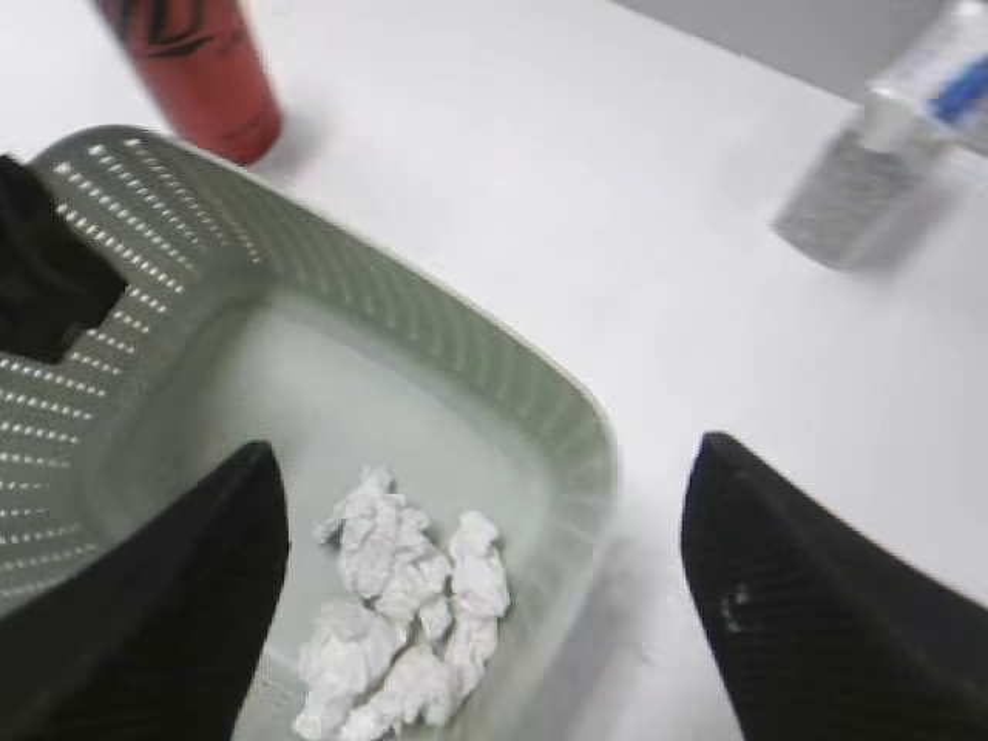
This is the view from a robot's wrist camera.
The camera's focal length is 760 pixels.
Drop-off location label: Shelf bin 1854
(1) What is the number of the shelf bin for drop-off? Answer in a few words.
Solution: 1854
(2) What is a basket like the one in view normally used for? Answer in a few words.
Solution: Holding or carrying things
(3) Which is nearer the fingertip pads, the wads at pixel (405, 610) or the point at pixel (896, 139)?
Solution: wads
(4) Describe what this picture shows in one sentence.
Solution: A green-grey plastic basket with crumpled white paper in it sits on a white surface, with a red cylindrical object and a clear, white and blue object nearby and dark gripper fingers at the edges.
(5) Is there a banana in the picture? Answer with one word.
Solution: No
